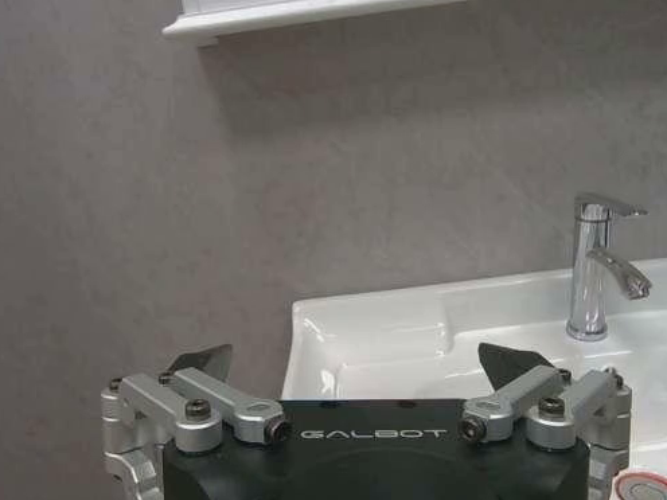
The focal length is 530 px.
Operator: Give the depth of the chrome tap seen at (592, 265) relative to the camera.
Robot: 66.5 cm
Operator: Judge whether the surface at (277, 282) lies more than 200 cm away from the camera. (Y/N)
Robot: N
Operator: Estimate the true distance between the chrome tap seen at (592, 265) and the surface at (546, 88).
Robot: 23.6 cm
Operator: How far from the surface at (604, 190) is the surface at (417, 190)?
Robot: 25.6 cm
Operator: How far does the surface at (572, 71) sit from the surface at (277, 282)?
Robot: 48.8 cm
